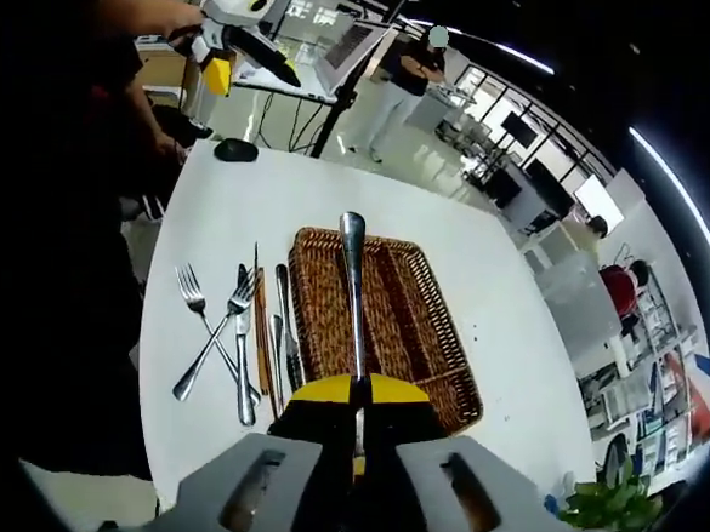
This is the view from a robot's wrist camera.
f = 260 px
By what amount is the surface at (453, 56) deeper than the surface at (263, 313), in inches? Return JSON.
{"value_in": 161.0}

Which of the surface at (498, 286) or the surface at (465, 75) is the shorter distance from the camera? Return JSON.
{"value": "surface at (498, 286)"}

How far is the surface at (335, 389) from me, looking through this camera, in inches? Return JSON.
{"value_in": 3.7}

